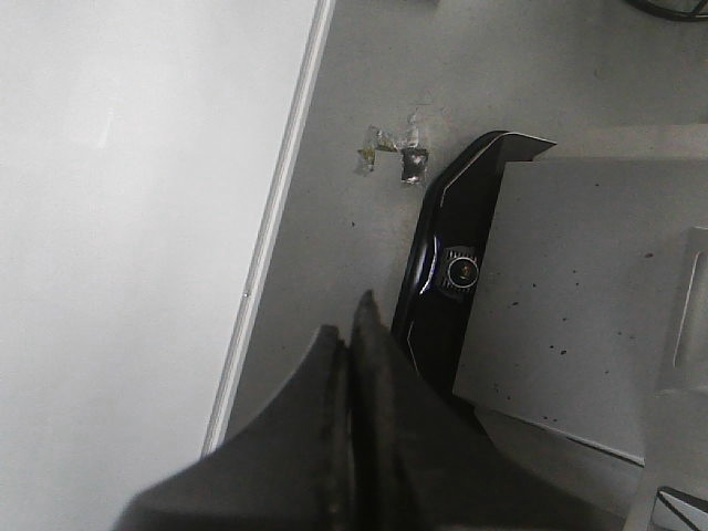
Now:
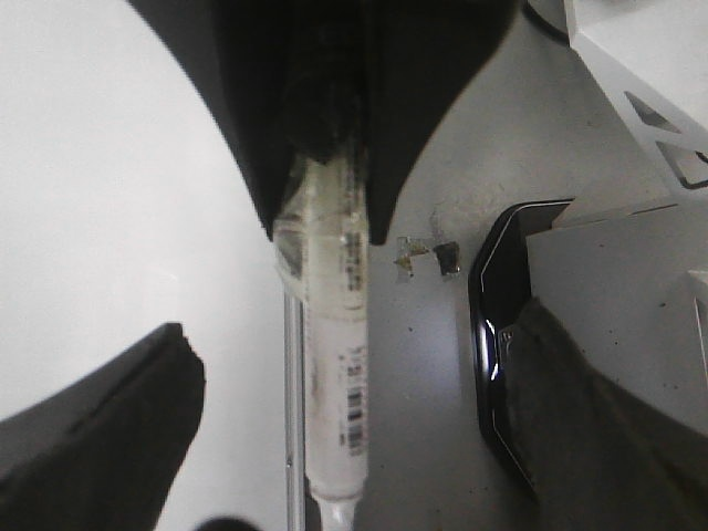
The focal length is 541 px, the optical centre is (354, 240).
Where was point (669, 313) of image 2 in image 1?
[654, 264]
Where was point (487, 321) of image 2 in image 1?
[434, 237]
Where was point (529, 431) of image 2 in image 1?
on the gripper
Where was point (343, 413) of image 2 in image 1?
moved
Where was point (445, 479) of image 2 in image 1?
hidden
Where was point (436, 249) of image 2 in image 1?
[404, 151]
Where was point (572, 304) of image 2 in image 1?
[539, 237]
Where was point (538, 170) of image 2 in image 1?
[531, 104]
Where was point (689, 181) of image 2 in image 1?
out of view
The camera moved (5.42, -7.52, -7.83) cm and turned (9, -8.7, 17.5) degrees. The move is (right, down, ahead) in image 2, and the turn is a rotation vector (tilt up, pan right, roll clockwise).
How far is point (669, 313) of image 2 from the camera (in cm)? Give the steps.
Match in image 1: (654, 264)
Lens distortion: small
Corrected for the turn = (654, 264) rotated by (-9, 8.7, -17.5) degrees = (779, 240)
Disparity in x = 779 − 669 = 110 px
Pixels from centre = 779 − 354 = 425 px
Depth = (focal length × move right − pixels from centre × move ahead) / disparity = (541 × 5.42 − 425 × (-7.83)) / 110 = (2932.22 − (-3327.75)) / 110 = 6259.97 / 110 = 56.9 cm
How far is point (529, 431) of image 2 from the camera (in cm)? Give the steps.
Match in image 1: it moves with the camera, so can't triangulate
Depth by eye ≈ 9.6 cm
